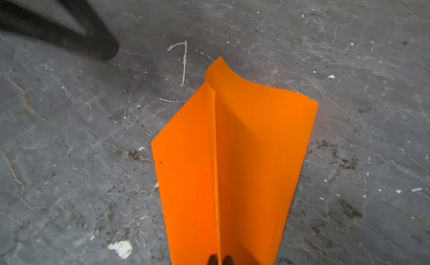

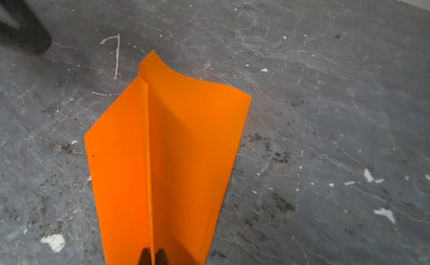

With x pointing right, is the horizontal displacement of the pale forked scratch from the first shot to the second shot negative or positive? negative
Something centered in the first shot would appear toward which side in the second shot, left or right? left
